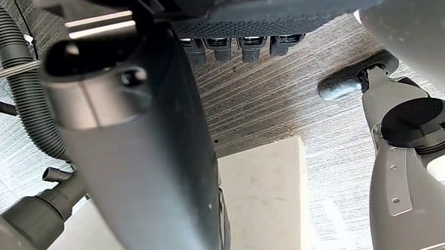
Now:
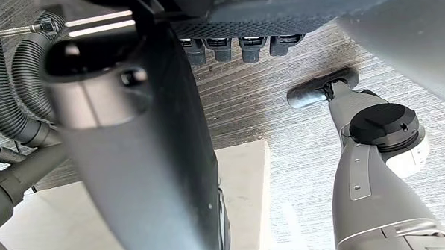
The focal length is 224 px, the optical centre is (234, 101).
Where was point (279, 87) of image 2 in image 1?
[308, 80]
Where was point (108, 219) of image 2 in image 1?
on the gripper
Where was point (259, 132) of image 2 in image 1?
[291, 128]
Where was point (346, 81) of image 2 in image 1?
[384, 66]
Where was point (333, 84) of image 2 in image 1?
[369, 71]
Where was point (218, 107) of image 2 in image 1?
[245, 106]
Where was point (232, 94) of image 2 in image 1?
[259, 92]
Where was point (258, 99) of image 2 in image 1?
[286, 95]
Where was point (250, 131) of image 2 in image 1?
[281, 128]
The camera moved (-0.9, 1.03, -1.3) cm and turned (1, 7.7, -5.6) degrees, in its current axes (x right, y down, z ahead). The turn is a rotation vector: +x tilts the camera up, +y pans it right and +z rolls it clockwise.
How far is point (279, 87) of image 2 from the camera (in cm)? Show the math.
In image 1: (308, 80)
Lens distortion: small
With the camera's turn undone = (308, 80) rotated by (-1, -7.7, 5.6) degrees = (277, 90)
Parallax in y = 90 - 87 = 3 px, too small to triangulate
Estimated depth ≈ 69.8 cm
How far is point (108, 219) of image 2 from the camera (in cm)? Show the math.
In image 1: it moves with the camera, so can't triangulate
Estimated depth ≈ 6.3 cm
